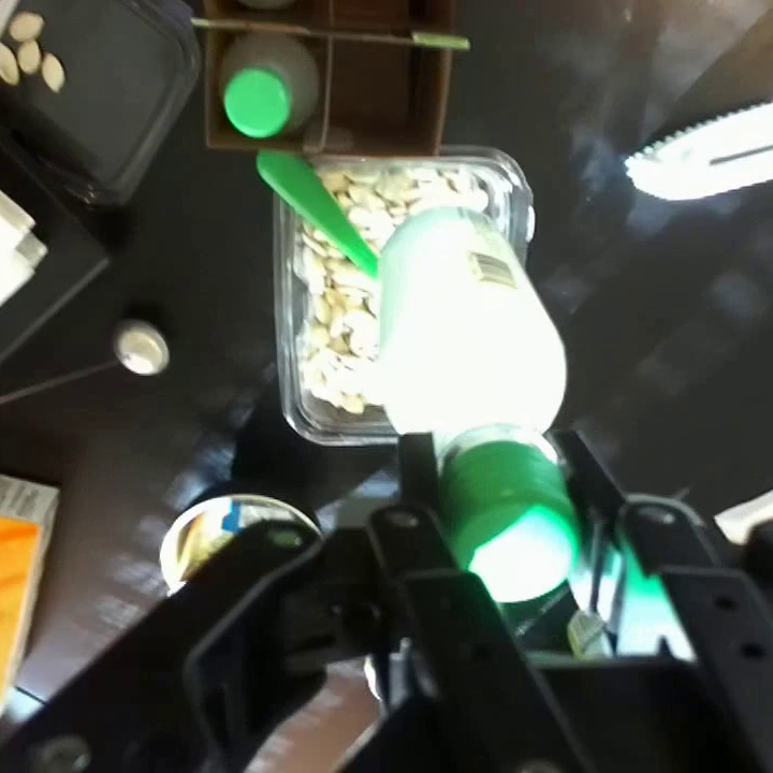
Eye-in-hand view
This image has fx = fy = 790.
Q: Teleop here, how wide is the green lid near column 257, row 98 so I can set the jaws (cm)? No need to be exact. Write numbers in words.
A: Three centimetres.
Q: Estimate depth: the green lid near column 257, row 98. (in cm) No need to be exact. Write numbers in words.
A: Thirty-two centimetres.
